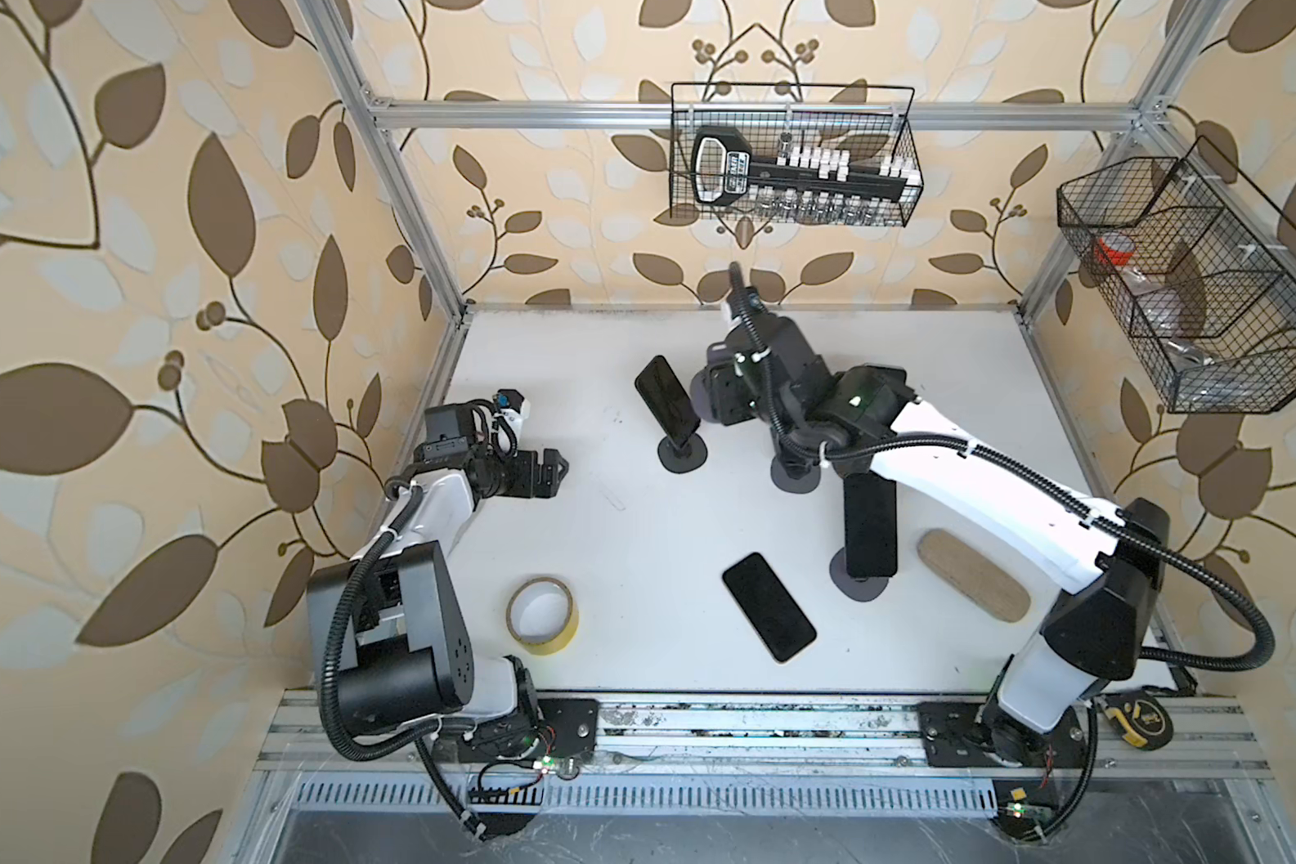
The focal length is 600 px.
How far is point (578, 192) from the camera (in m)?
1.058
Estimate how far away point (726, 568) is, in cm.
88.6
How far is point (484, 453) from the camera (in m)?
0.778
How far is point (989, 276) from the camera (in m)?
1.195
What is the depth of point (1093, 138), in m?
0.976
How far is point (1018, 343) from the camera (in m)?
1.171
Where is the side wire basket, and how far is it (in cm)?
(1230, 311), 74.3 cm
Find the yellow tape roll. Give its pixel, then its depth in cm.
(545, 648), 82.6 cm
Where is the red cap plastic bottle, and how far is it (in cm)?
(1116, 248), 89.1 cm
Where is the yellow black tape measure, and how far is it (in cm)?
(1143, 722), 73.7 cm
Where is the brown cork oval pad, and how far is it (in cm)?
(952, 565), 85.4 cm
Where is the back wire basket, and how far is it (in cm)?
(819, 154), 82.5 cm
